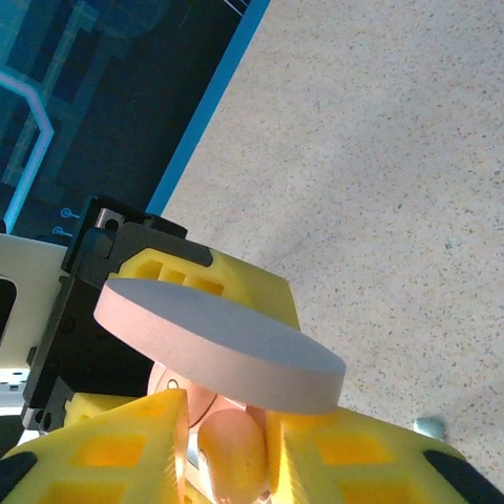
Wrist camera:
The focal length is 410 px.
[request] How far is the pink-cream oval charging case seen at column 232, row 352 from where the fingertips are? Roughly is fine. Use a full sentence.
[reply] Measured at the fingertips, my distance to the pink-cream oval charging case seen at column 232, row 352 is 1 inch.
